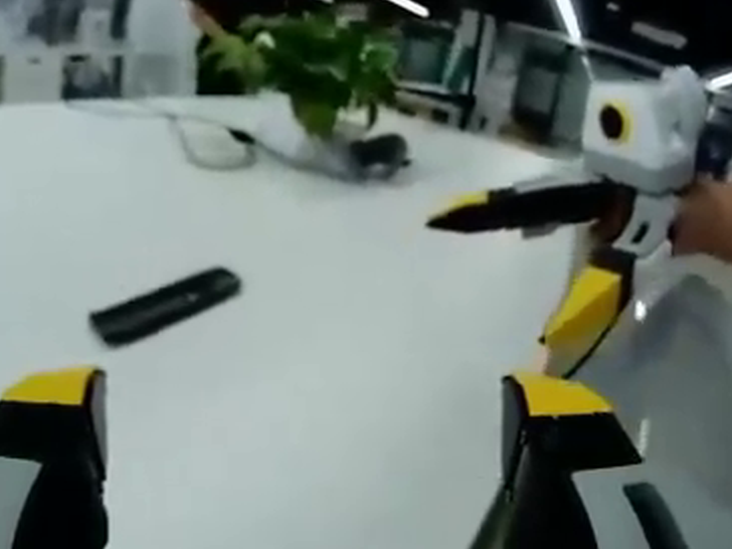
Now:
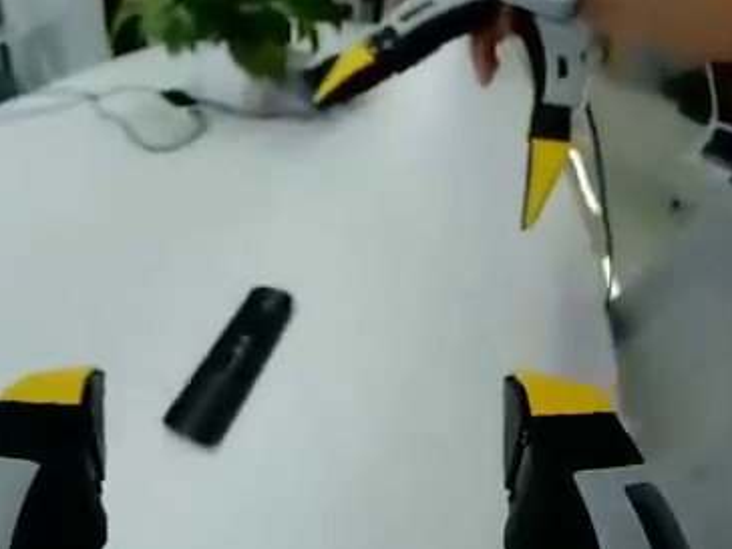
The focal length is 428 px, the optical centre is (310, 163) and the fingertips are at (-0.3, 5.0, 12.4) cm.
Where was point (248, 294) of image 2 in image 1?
[208, 270]
